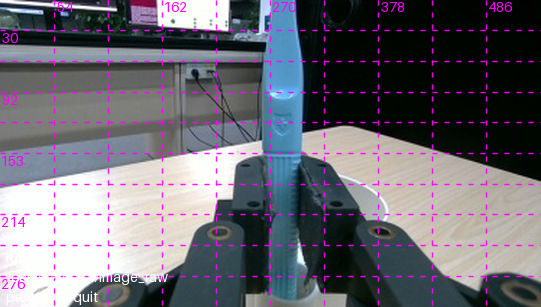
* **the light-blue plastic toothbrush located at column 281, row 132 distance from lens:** 0.10 meters
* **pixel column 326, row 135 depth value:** 0.63 meters
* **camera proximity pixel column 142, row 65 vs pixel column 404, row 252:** Pixel column 404, row 252
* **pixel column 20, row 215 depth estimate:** 0.30 meters
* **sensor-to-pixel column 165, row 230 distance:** 0.29 meters
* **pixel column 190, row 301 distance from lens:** 0.05 meters
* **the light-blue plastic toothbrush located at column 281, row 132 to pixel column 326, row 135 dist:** 0.54 meters
